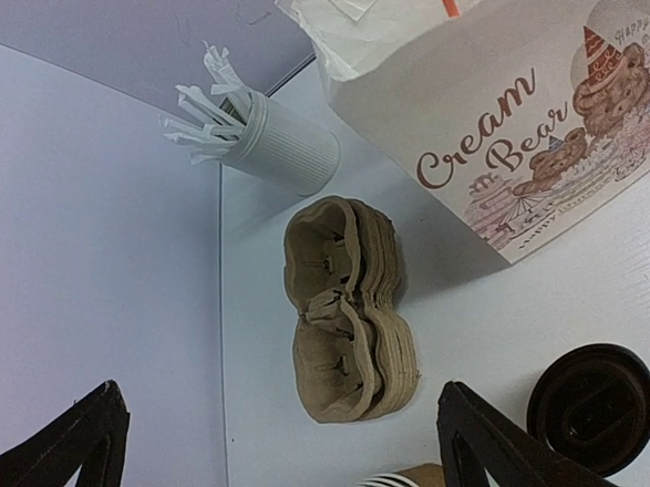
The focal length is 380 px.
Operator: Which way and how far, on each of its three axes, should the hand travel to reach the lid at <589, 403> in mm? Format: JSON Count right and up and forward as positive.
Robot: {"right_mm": 180, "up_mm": -78, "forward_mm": 29}
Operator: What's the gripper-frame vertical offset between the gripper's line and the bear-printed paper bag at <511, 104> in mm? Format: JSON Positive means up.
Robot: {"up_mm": 70}
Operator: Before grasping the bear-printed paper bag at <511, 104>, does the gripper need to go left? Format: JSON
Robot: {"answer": false}
